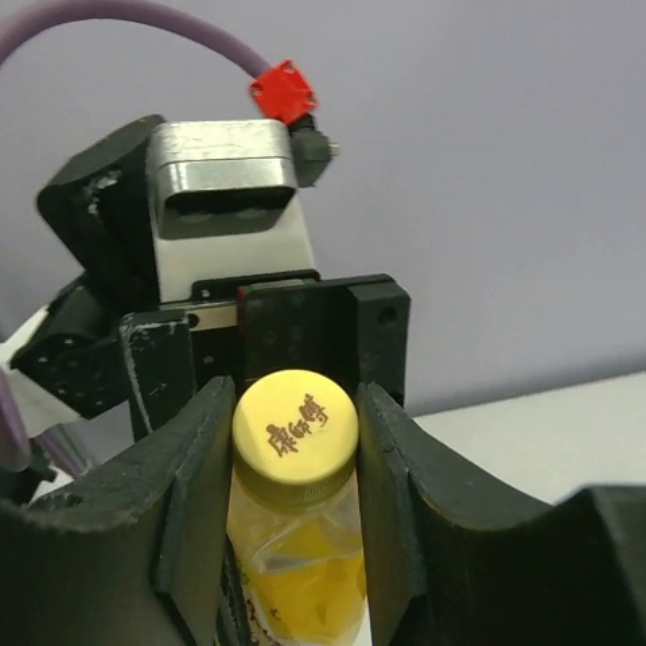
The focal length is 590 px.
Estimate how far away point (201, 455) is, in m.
0.097
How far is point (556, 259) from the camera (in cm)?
69.1
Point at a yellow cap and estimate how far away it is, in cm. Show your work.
Pixel: (296, 416)
Endpoints: (295, 370), (295, 506)
Span in pixels = 506 - 370 = 136 px
True span ~ 3.1 cm
Depth = focal length * true span / span in pixels = 590 * 3.1 / 136 = 13.4 cm
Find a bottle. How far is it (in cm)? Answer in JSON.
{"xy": [292, 504], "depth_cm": 13.5}
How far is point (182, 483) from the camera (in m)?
0.084
